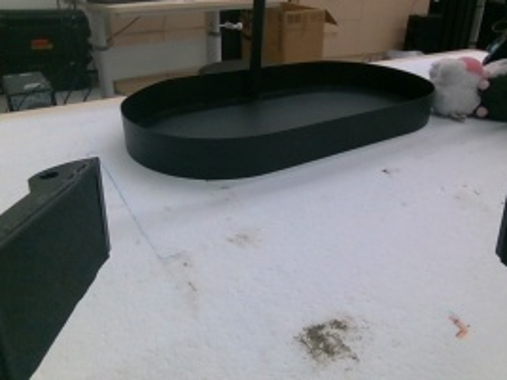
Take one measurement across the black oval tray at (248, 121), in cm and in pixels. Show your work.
Real size ≈ 25.8 cm
Opposite edges: (125, 139), (432, 99)
Apparent size = √((432 − 125)² + (139 − 99)²) = 310 px
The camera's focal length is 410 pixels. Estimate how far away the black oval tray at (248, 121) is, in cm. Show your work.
Depth = focal length × real size / apparent size = 410 × 25.8 / 310 = 34.1 cm
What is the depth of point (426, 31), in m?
2.926
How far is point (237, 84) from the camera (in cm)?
42.1
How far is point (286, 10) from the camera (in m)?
2.212
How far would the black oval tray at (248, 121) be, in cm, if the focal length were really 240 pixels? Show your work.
Depth = focal length × real size / apparent size = 240 × 25.8 / 310 = 20.0 cm
